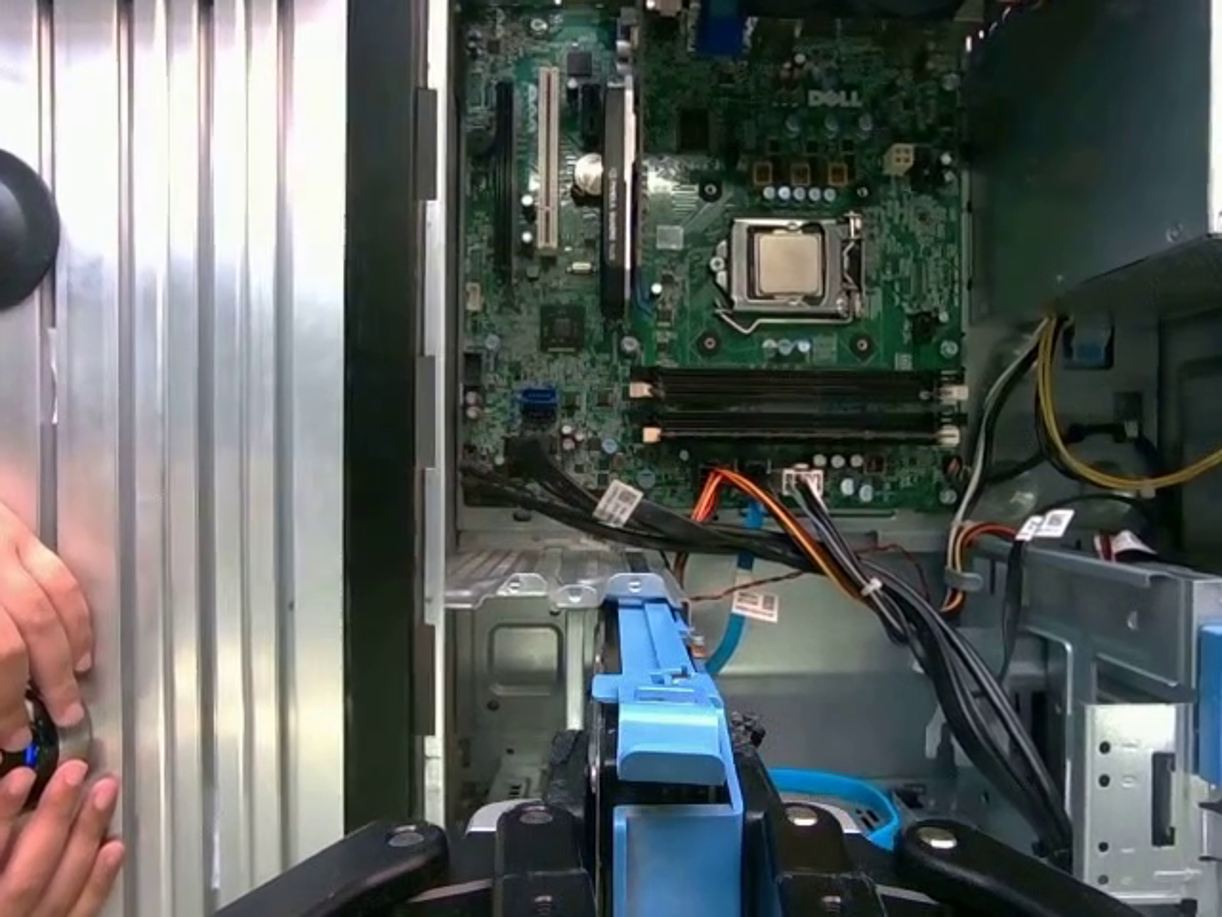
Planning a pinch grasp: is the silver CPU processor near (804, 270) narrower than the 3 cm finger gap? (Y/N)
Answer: N
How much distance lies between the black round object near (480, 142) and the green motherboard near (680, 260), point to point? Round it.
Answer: roughly 11 cm
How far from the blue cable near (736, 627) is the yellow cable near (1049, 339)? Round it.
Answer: Roughly 20 cm in a straight line.
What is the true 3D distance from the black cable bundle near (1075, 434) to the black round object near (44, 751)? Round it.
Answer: Somewhere around 53 cm.
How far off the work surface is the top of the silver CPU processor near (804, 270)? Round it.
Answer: It reaches 2 cm.
